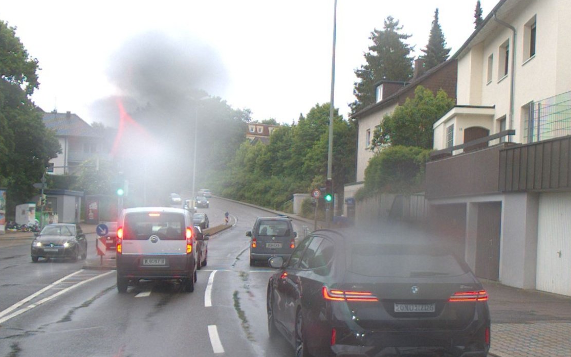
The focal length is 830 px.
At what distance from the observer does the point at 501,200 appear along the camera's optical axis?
75.9 feet

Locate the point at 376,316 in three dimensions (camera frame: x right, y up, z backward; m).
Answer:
(0.81, -1.16, -7.26)

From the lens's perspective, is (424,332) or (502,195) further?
(502,195)

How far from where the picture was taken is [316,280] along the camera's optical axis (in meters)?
7.38

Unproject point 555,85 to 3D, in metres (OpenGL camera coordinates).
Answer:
(8.15, 2.66, -25.04)

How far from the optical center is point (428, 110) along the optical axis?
3916 centimetres

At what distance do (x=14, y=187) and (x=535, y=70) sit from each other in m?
54.7

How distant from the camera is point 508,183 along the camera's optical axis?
21.8m

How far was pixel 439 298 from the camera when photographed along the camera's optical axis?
7.39m

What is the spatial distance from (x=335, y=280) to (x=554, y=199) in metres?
14.0

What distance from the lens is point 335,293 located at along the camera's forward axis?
7.35 meters

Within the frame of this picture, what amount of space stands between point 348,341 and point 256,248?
23.2 m

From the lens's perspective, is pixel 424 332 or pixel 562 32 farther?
pixel 562 32

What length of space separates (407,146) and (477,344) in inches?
1203

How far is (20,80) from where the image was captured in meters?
71.2

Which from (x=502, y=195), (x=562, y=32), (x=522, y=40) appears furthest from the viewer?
(x=522, y=40)

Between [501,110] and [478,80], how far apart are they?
13.5 feet

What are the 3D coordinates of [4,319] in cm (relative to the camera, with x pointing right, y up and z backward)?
(-444, -214, -1298)

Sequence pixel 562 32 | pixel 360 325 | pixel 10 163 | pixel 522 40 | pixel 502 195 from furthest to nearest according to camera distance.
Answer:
pixel 10 163 > pixel 522 40 > pixel 562 32 > pixel 502 195 > pixel 360 325

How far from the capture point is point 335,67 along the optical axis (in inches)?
1258

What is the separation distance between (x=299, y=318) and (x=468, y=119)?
89.8ft

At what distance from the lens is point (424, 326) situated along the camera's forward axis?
7.30 m

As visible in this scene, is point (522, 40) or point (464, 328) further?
point (522, 40)
